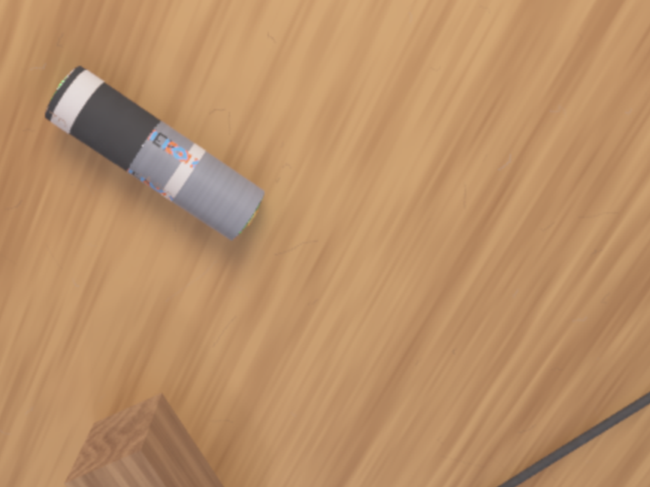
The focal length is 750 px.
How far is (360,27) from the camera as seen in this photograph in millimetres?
218

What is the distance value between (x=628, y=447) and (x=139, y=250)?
7.27 inches

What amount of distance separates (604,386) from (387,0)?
150mm

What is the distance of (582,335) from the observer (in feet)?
0.833

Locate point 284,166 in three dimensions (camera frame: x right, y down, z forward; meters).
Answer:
(-0.013, -0.024, 0.233)

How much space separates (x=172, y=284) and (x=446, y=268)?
0.090 meters

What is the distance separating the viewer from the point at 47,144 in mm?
230

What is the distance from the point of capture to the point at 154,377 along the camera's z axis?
0.259m

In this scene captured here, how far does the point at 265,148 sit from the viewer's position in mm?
231

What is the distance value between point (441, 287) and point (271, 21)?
0.329ft

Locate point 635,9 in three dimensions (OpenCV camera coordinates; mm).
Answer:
(89, -67, 217)

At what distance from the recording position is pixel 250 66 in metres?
0.222

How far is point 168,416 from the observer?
258 millimetres

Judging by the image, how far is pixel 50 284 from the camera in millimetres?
246
